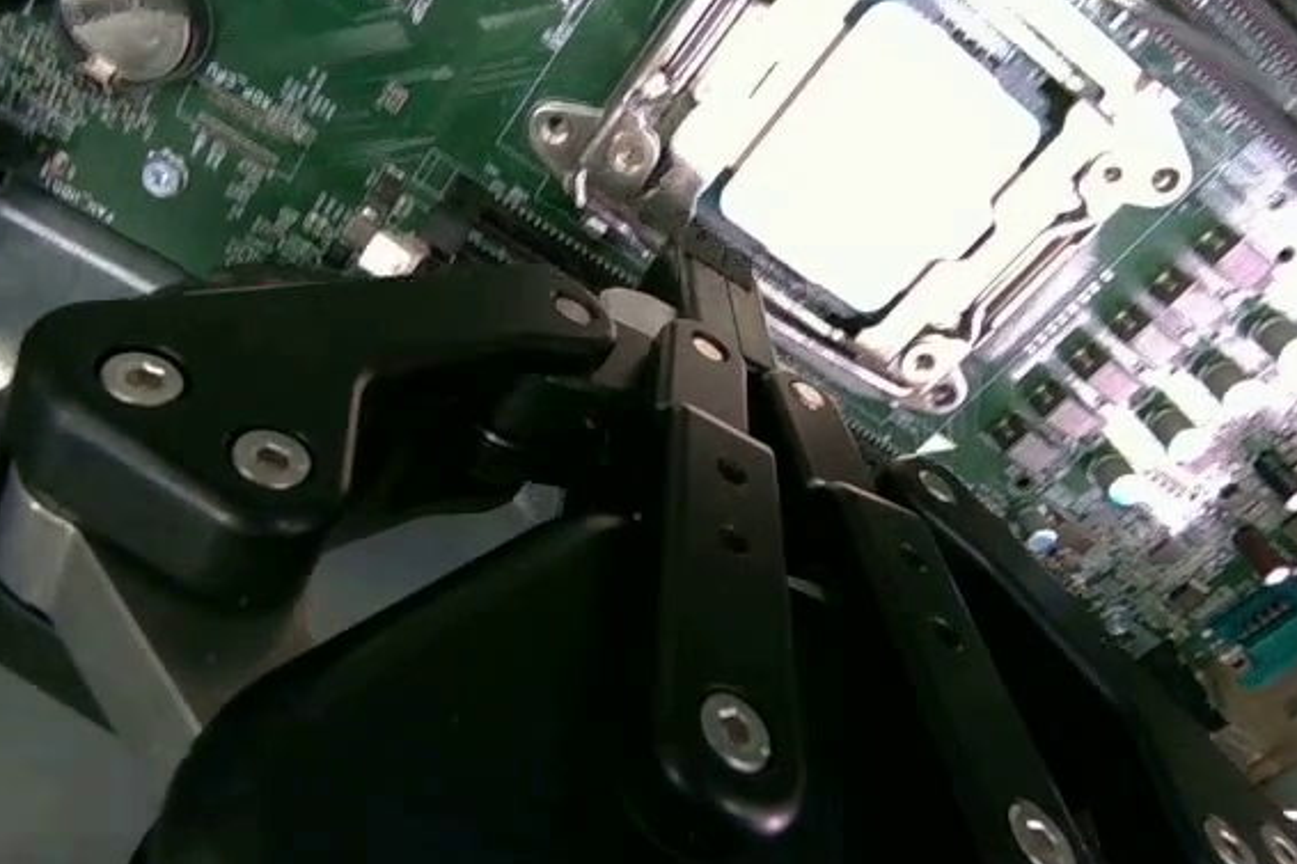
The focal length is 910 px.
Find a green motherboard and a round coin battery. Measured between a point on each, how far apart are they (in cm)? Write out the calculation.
Green motherboard: pixel (351, 12), depth: about 14.7 cm
Round coin battery: pixel (131, 10), depth: about 14.1 cm
Difference in the image plane: about 3.3 cm
Depth difference = 14.7 - 14.1 = 0.6 cm
Total distance = sqrt(difference in the image plane^2 + depth difference^2) = sqrt(3.3^2 + 0.6^2) = 3.4 cm
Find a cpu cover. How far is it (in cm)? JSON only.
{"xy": [1036, 24], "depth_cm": 14.6}
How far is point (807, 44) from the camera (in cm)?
14.2
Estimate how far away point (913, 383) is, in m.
0.177
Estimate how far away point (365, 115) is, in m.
0.155
